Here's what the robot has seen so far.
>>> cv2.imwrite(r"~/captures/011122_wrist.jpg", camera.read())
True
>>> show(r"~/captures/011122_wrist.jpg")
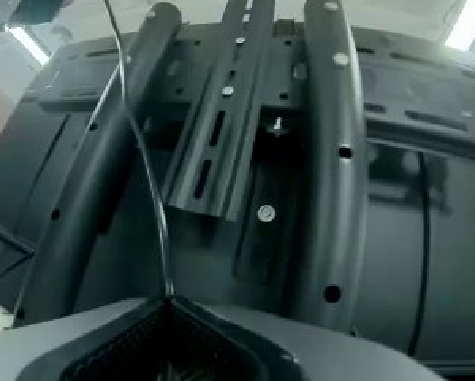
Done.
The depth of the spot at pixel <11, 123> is 0.40 m.
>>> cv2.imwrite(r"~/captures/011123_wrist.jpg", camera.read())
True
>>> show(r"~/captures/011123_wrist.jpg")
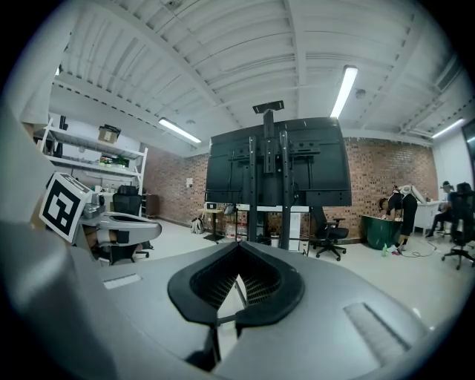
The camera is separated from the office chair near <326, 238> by 1.46 m.
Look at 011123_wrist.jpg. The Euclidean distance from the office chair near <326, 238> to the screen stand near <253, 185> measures 1.75 m.
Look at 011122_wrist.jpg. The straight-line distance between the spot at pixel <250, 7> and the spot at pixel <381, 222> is 0.34 m.
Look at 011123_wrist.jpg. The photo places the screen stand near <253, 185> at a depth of 0.70 m.
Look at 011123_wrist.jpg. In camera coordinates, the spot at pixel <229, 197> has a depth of 0.89 m.
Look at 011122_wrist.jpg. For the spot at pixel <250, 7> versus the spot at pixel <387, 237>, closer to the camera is the spot at pixel <387, 237>.
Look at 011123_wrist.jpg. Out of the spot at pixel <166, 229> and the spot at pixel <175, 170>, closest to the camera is the spot at pixel <166, 229>.
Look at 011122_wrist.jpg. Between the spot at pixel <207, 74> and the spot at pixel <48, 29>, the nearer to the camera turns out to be the spot at pixel <207, 74>.
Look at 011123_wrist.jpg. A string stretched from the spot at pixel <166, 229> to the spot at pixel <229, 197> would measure 3.14 m.
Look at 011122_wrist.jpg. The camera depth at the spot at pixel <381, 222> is 0.27 m.
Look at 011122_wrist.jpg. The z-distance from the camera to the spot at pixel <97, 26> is 1.46 m.
